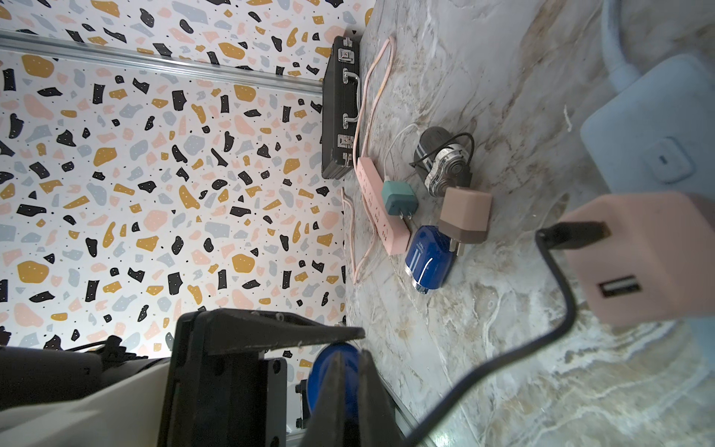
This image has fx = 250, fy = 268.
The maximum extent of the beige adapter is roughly 6.3 centimetres.
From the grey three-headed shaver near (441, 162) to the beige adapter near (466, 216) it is 5.9 centimetres.
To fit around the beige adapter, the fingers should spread 4.4 centimetres.
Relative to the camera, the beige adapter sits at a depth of 22.4 centimetres.
